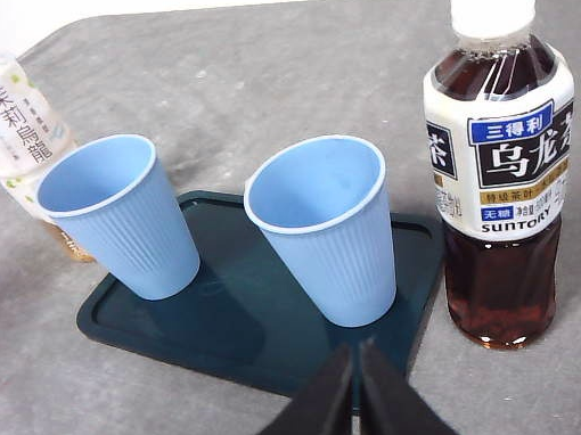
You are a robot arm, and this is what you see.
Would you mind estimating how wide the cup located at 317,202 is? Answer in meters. around 0.071 m
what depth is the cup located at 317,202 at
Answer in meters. around 0.335 m
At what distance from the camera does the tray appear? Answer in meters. around 0.364 m
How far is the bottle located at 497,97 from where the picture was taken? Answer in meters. around 0.197 m
